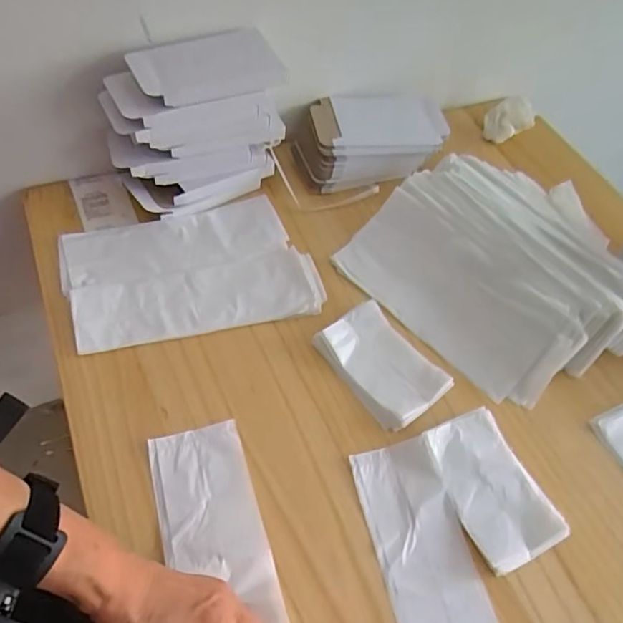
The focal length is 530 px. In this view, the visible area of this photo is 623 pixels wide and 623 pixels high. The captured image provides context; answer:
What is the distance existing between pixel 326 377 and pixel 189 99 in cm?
31.5

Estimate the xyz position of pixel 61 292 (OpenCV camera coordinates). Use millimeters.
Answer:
(-261, -20, 552)

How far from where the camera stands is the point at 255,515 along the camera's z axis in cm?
44.7

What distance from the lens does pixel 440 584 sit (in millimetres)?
431

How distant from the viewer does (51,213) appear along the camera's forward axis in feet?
2.022

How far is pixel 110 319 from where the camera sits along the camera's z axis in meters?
0.541

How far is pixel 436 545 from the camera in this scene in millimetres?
451

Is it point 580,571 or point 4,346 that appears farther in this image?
point 4,346

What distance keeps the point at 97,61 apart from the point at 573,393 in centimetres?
60.5

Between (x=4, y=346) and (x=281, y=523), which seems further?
(x=4, y=346)

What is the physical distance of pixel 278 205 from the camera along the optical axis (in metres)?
0.666

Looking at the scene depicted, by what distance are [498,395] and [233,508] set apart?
0.287 m

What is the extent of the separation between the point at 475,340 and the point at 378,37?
0.346 m

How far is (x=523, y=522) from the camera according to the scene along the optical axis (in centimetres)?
45.7

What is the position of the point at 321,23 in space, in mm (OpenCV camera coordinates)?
(11, -293, 537)

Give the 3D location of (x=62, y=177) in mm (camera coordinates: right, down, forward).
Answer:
(-302, -162, 642)

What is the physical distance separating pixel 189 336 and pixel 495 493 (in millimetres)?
329

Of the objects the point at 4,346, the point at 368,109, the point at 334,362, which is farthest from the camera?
the point at 4,346

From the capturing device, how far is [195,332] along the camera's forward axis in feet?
1.796

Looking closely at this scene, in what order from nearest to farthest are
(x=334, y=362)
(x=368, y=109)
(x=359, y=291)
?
(x=334, y=362) < (x=359, y=291) < (x=368, y=109)

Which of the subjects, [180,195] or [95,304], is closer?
[95,304]

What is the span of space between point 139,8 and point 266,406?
17.01 inches

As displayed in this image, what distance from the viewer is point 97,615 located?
0.329 metres
